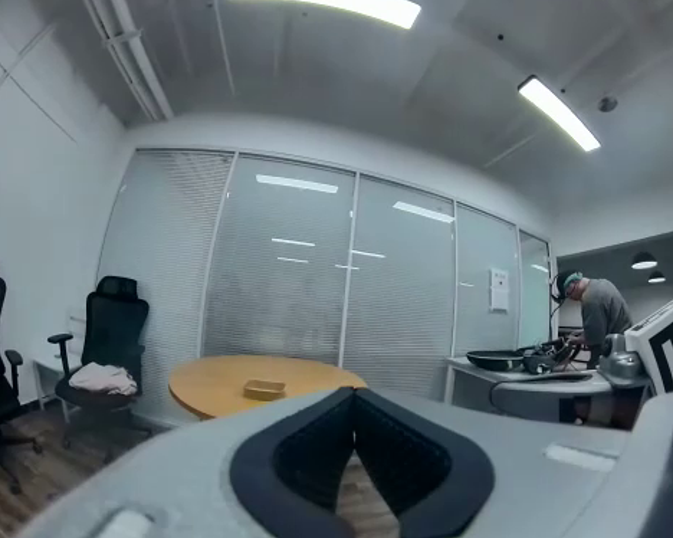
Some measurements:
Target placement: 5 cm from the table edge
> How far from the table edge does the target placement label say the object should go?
5 cm
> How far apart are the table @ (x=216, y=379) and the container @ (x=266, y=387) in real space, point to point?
0.27m.
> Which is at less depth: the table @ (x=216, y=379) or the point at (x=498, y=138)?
The table @ (x=216, y=379).
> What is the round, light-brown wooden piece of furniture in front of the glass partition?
A table
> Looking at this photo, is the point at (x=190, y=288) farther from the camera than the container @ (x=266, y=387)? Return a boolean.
True
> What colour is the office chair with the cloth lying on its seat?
Black
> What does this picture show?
An office-like room with glass partitions, a round wooden table, chairs and a person working at a desk on the right, seen past a dark gripper in the foreground.
